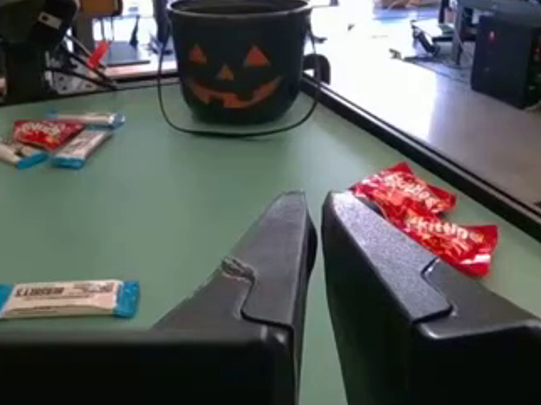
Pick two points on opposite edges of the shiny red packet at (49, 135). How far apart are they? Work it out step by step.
True size ≈ 6.0 cm
Opposite edges: (14, 135), (74, 135)
Size in pixels = 74 - 14 = 60 px
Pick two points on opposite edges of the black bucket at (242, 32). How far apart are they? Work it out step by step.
True size ≈ 13.8 cm
Opposite edges: (177, 59), (303, 59)
Size in pixels = 303 - 177 = 126 px
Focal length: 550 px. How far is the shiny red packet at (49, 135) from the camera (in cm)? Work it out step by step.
Depth = focal length × true size / size in pixels = 550 × 6.0 / 60 = 55.0 cm
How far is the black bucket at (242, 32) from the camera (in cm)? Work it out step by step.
Depth = focal length × true size / size in pixels = 550 × 13.8 / 126 = 60.2 cm
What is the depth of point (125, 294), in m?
0.353
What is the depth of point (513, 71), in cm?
331.4
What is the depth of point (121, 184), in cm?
49.7
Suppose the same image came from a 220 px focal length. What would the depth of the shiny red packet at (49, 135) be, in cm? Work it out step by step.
Depth = focal length × true size / size in pixels = 220 × 6.0 / 60 = 22.0 cm
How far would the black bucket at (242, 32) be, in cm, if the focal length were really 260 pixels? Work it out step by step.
Depth = focal length × true size / size in pixels = 260 × 13.8 / 126 = 28.5 cm
